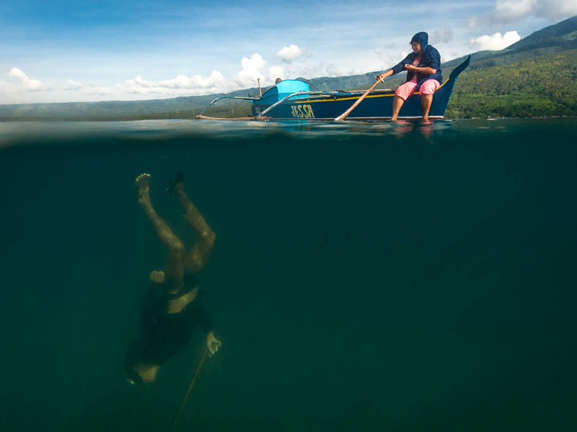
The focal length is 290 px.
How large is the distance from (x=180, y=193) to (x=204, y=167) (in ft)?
17.3

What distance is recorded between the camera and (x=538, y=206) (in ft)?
47.2

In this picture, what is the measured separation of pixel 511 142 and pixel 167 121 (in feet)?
44.5

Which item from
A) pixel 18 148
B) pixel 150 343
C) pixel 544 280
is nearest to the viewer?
pixel 150 343

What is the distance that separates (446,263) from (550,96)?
3297 cm

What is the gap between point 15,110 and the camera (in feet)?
38.4

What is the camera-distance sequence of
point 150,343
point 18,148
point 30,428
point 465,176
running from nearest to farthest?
point 150,343 → point 30,428 → point 18,148 → point 465,176

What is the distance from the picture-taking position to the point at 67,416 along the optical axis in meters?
7.28

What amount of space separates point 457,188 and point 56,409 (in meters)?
17.4

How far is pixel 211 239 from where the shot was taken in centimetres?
724

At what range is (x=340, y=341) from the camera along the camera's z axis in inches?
377

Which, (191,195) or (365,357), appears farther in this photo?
(191,195)

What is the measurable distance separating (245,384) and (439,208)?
1285cm

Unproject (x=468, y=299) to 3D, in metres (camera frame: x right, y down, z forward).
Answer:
(6.91, 3.23, 11.49)

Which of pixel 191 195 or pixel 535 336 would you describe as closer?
pixel 535 336

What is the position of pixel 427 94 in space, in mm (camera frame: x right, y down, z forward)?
(4529, -3989, 9727)

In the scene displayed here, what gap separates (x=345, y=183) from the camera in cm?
1426

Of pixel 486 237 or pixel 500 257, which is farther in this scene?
pixel 486 237

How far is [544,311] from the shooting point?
9.84 metres

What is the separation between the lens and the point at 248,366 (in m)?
8.69

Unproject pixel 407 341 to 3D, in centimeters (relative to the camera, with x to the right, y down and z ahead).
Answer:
(388, 411, 974)

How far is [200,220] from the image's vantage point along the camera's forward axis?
7230 millimetres

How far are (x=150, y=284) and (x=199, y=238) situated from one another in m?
1.60
